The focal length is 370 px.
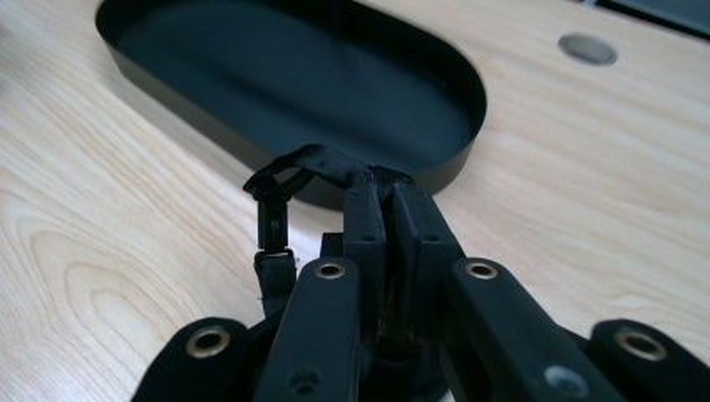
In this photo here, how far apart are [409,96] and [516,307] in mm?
219

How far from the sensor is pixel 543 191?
0.216m

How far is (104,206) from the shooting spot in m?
0.195

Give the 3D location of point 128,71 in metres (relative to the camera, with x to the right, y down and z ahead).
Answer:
(-0.152, -0.087, 0.242)

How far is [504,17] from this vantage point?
1.116ft

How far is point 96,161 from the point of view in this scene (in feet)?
0.697

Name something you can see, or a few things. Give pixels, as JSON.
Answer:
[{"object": "small clasp", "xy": [280, 190]}]

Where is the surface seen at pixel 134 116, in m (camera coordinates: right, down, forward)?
(-0.144, -0.055, 0.237)

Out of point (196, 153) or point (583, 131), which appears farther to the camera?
point (583, 131)

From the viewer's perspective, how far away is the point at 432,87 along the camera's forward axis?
0.872 ft

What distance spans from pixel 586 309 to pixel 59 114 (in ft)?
1.077

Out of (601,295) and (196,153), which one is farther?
(196,153)

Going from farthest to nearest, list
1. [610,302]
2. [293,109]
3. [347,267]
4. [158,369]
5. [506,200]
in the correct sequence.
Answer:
[293,109], [506,200], [610,302], [347,267], [158,369]

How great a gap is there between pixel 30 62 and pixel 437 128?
29.8 centimetres

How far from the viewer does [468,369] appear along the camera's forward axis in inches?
2.62

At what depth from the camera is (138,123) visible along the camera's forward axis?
23.4 cm

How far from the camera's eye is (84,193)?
19.9cm

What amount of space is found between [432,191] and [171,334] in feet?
0.483
